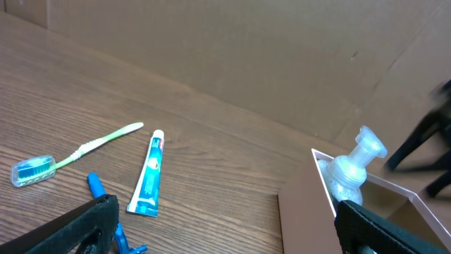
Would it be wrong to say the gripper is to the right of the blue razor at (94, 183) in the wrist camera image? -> No.
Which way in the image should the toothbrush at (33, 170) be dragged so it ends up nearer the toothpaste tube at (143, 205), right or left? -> Right.
